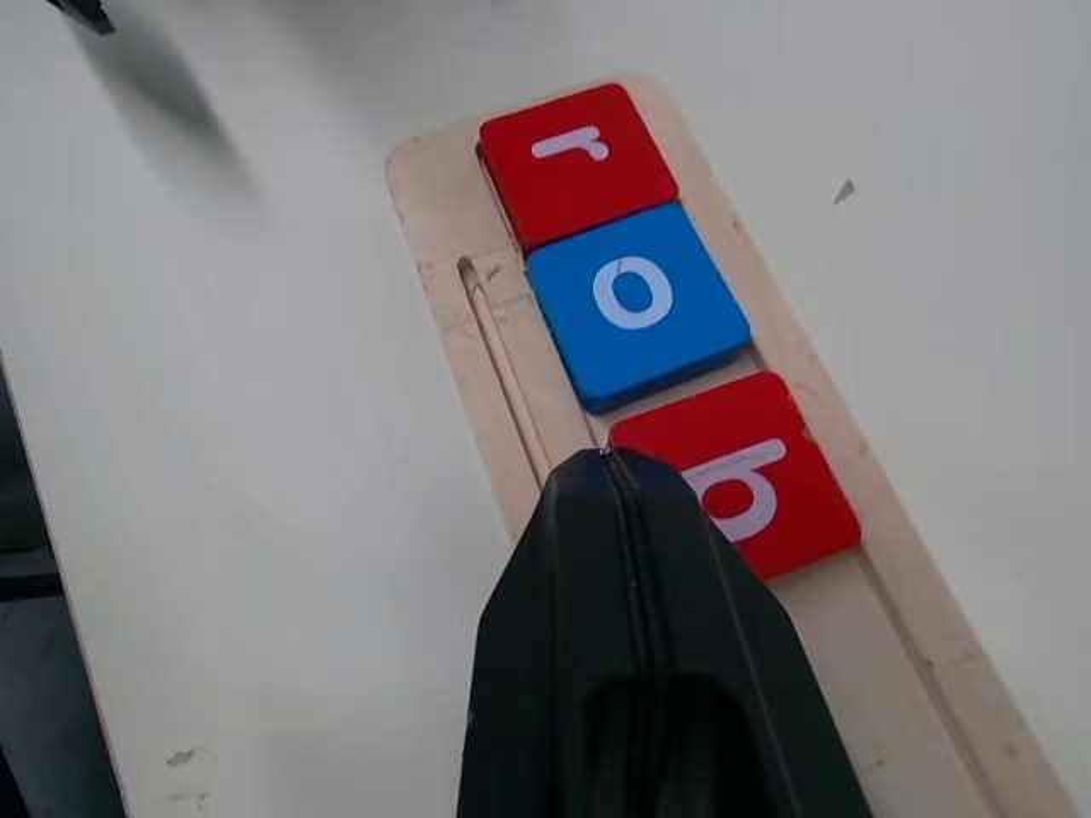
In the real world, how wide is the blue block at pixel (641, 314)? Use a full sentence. For the blue block at pixel (641, 314), the width is 33mm.
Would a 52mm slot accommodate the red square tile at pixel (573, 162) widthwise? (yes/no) yes
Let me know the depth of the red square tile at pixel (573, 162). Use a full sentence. The red square tile at pixel (573, 162) has a depth from the camera of 135mm.
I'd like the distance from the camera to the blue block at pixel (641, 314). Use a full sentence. The depth at the blue block at pixel (641, 314) is 123mm.
